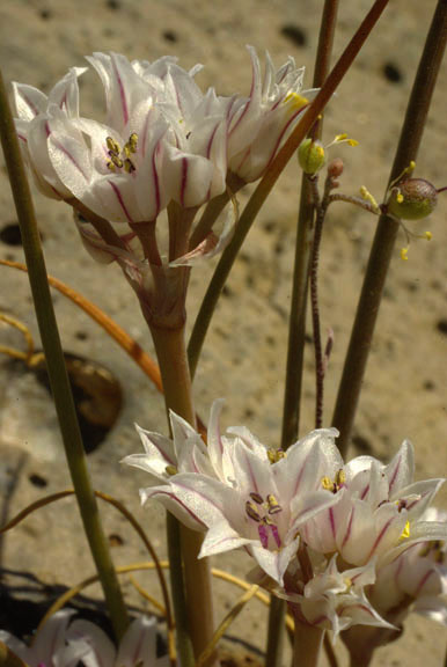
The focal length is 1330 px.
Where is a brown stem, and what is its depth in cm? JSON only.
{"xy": [188, 536], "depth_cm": 16.5}
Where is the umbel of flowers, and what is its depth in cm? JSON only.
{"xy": [155, 163], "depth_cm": 14.4}
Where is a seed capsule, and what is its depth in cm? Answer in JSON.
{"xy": [412, 199], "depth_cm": 15.4}
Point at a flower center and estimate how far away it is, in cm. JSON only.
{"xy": [264, 517], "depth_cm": 14.8}
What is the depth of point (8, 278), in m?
0.24
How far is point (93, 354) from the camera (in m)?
0.24
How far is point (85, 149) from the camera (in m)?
0.15
